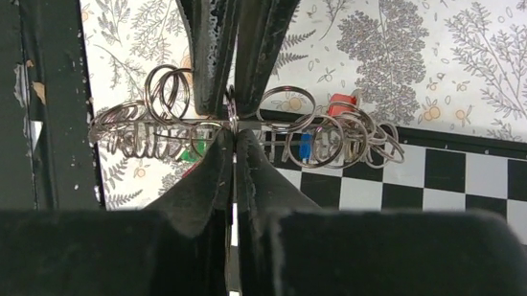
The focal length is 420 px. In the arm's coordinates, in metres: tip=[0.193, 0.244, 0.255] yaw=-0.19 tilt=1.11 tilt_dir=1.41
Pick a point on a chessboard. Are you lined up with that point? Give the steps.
Chessboard: pixel (461, 172)
Where the gripper would land if lowered vertically: (253, 168)
Offset right in the picture ≈ 0.183 m
Offset up in the picture ≈ -0.005 m
Picture right, in the arm's axes = (cos(yaw), sin(yaw)) = (cos(-0.19), sin(-0.19)) = (0.982, -0.189)
Picture up, in the arm's axes = (-sin(yaw), cos(yaw)) = (0.189, 0.982)
Move = offset right × picture right + offset up × picture up = 0.183 × (0.982, -0.189) + (-0.005) × (0.189, 0.982) = (0.179, -0.039) m
New position = tip + move = (0.193, 0.244) + (0.179, -0.039) = (0.372, 0.205) m
Distance to move = √(0.179² + (-0.039)²) = 0.183 m
Lined up (within 0.02 m)? 0.183 ≥ 0.02, so no
